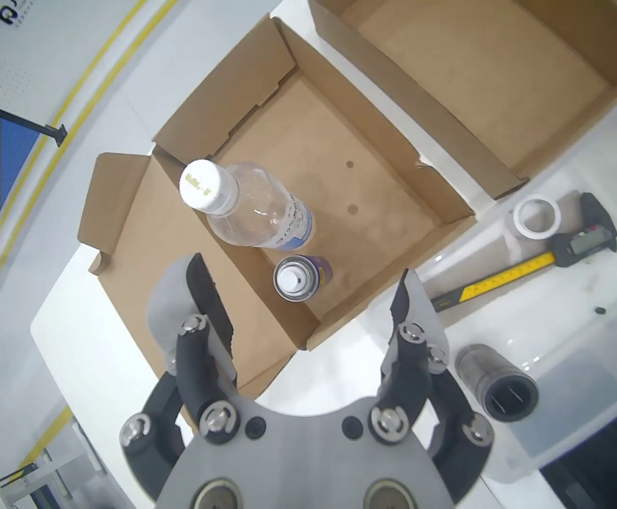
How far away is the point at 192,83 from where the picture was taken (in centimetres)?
129.6

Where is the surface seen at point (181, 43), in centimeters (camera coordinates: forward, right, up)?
(131.4, -75.3, 136.0)

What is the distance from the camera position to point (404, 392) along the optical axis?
6.9 cm

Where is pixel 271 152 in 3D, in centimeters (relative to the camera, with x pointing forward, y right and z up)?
(31.6, -4.5, 15.6)

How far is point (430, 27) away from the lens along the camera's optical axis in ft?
0.857

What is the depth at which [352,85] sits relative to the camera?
0.225 metres

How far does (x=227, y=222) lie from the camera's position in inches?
6.70

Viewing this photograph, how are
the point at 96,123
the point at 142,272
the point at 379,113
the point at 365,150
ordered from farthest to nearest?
the point at 96,123, the point at 142,272, the point at 365,150, the point at 379,113

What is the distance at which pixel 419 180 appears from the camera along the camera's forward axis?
0.249 meters

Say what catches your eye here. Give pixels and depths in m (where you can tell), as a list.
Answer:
- cardboard box (337, 144): 0.294 m
- steel sleeve (496, 383): 0.195 m
- water bottle (250, 207)
- upright spray can (296, 285): 0.198 m

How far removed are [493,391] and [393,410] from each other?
8.41 inches

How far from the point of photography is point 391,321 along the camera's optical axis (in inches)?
11.22

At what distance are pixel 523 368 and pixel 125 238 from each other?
568 mm

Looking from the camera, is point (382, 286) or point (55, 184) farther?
point (55, 184)

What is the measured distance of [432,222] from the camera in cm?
27.0

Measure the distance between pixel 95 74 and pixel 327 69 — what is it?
2.317 m

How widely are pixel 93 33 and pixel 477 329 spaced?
100.24 inches

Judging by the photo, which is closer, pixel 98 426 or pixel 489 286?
pixel 489 286
